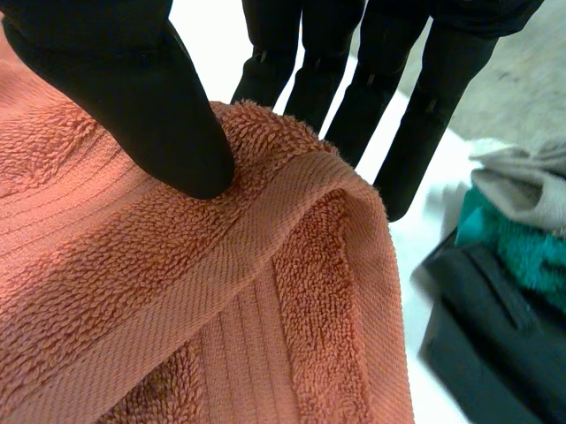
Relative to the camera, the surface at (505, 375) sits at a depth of 197 millimeters.
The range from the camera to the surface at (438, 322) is 218 millimeters.
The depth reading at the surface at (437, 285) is 234 millimeters.
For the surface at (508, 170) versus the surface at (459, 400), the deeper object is the surface at (508, 170).
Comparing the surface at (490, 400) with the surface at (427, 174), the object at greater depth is the surface at (427, 174).
